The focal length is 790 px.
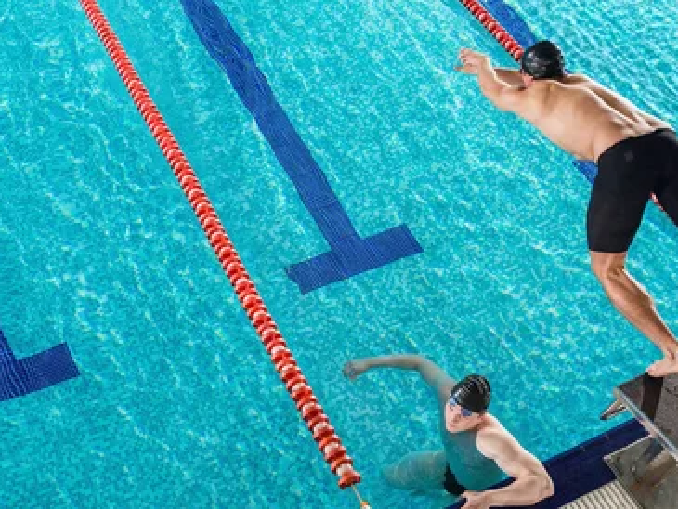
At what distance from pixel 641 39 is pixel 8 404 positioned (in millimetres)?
4628

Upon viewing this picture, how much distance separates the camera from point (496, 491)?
3060mm

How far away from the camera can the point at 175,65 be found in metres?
5.03

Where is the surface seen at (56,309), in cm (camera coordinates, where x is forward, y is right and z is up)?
(387, -141, -27)

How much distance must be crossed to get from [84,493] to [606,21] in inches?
182

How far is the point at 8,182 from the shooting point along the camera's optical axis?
432 cm

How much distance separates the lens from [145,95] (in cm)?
472

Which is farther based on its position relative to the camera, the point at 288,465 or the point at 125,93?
the point at 125,93

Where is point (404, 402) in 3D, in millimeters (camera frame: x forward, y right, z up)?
(3729, 304, -695)

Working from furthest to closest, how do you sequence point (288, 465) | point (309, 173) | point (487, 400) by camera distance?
point (309, 173), point (288, 465), point (487, 400)

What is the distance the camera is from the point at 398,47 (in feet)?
17.3

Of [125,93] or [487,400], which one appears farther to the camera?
[125,93]

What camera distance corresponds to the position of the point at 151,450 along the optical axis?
346cm

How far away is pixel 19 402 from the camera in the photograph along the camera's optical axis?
11.6 feet

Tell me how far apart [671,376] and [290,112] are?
2.74 metres

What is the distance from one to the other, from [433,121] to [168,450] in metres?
2.58

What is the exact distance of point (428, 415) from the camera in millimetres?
3704

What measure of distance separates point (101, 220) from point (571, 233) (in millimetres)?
2569

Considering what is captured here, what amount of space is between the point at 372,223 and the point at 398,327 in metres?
0.69

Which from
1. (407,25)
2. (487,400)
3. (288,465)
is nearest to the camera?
(487,400)

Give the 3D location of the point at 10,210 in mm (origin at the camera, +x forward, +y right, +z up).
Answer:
(4209, -1784, 238)

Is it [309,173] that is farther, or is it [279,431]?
[309,173]

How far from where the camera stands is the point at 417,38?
17.6 ft
